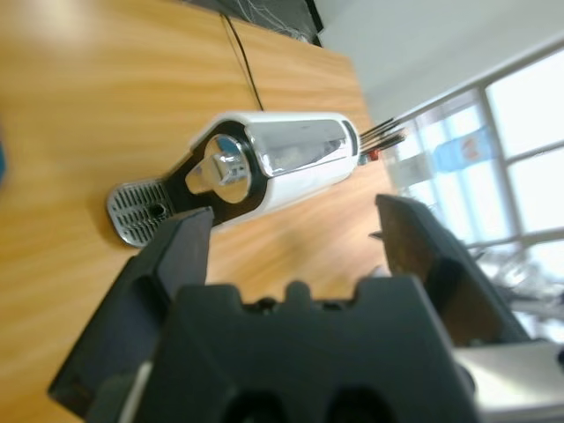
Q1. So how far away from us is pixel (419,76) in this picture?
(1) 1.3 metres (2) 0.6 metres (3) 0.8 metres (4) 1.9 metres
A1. 4

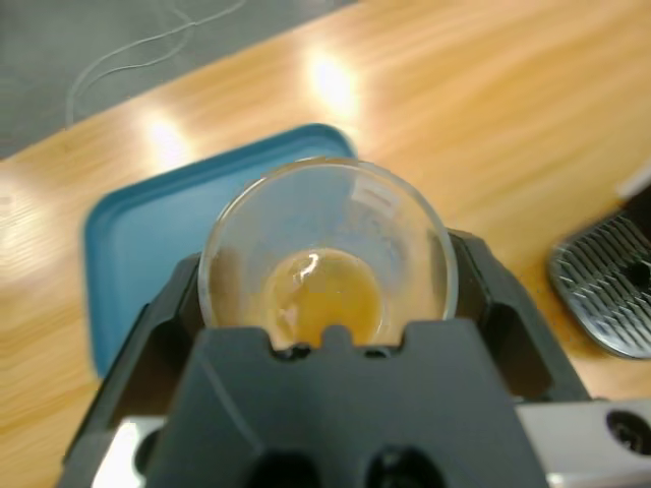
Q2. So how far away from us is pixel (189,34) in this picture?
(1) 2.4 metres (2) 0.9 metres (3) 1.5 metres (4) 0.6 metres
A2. 3

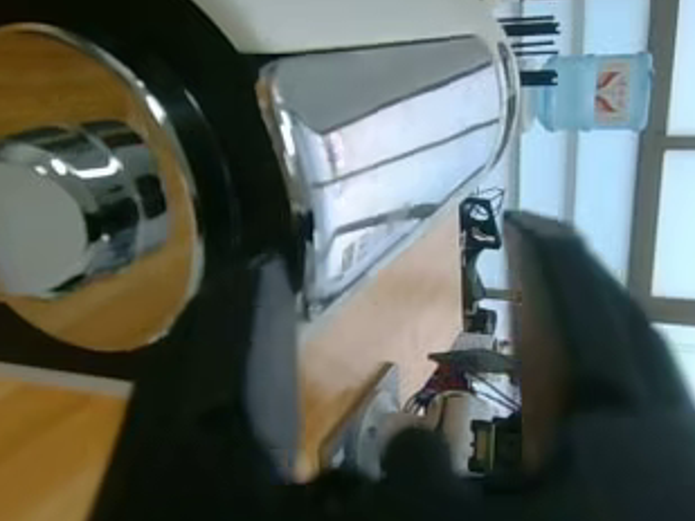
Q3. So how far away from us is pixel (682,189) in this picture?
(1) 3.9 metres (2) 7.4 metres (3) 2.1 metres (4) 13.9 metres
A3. 3

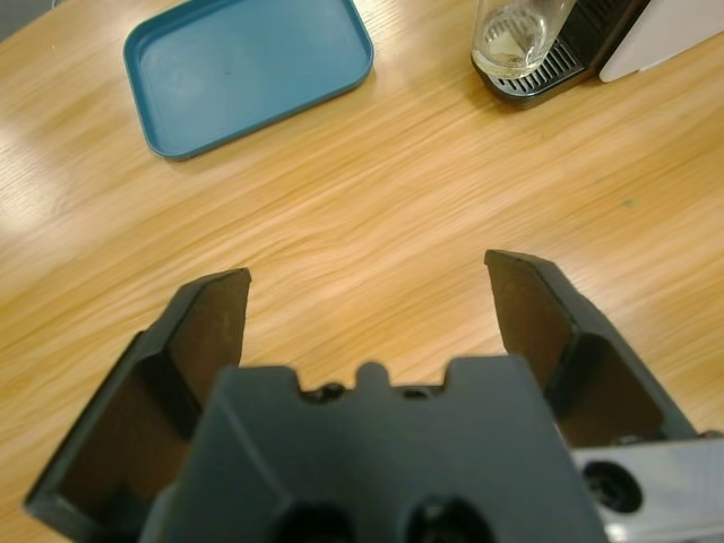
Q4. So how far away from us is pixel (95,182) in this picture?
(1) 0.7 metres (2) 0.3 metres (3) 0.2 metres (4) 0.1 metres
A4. 2

